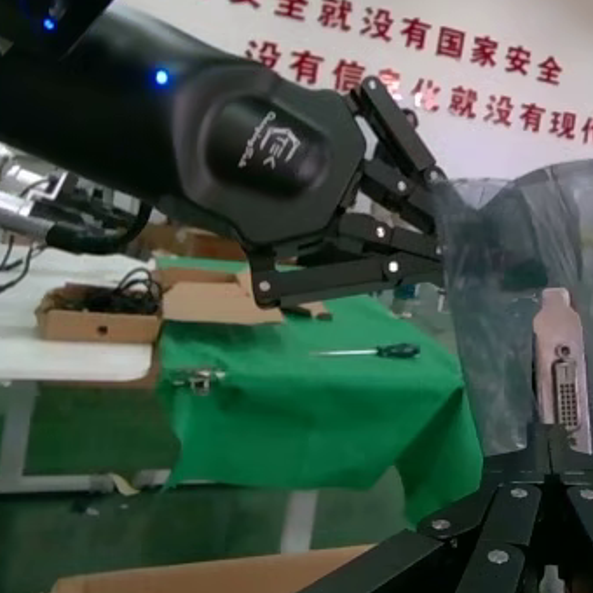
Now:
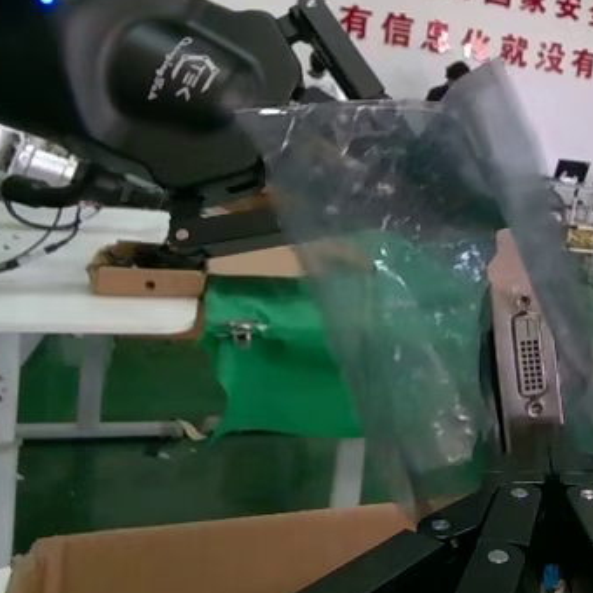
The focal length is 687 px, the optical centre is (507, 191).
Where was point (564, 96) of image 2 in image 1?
[511, 148]
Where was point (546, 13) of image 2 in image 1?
[496, 66]
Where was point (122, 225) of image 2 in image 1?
[68, 267]
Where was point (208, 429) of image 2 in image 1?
[143, 484]
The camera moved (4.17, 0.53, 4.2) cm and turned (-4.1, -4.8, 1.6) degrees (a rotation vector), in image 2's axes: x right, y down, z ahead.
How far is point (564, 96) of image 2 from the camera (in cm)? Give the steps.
Match in image 1: (511, 148)
Lens distortion: small
With the camera's turn undone = (511, 148) rotated by (4.1, 4.8, -1.6) degrees = (567, 97)
Disparity in x = 567 - 564 = 3 px, too small to triangulate
Depth ~ 673.8 cm
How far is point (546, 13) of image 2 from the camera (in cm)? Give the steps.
Match in image 1: (496, 66)
Lens distortion: small
With the camera's turn undone = (496, 66) rotated by (4.1, 4.8, -1.6) degrees = (550, 14)
Disparity in x = 550 - 546 = 4 px, too small to triangulate
Depth ~ 663.4 cm
